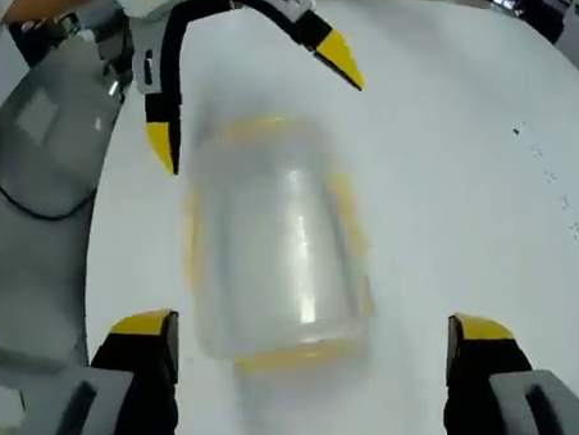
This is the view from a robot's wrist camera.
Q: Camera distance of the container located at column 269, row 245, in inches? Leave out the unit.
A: 9.7
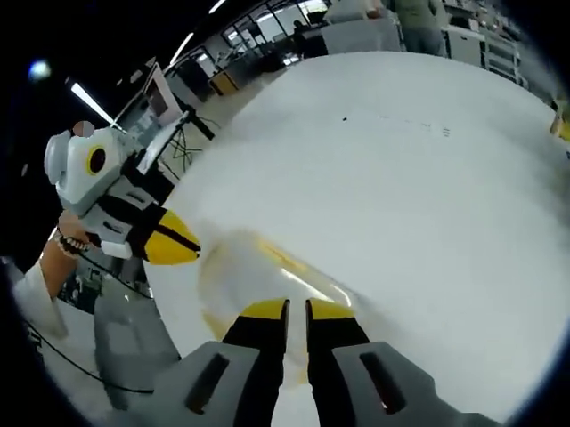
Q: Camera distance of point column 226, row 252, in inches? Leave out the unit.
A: 12.3
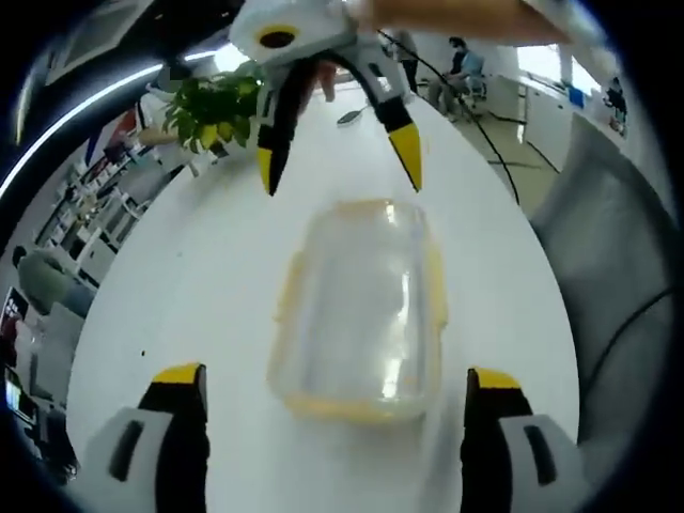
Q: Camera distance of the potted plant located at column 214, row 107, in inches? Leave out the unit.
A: 15.5
